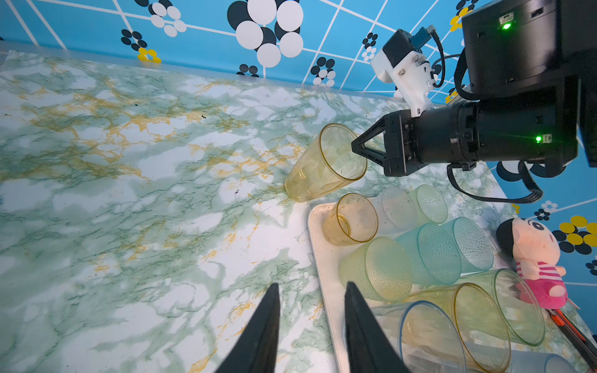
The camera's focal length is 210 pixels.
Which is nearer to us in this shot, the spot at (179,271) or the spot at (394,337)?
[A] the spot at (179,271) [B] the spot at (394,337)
B

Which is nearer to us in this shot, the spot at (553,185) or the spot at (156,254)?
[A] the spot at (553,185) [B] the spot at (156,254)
B

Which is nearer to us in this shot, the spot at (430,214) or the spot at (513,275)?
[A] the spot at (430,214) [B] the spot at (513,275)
B

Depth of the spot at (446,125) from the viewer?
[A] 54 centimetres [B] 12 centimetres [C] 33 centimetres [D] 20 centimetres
D

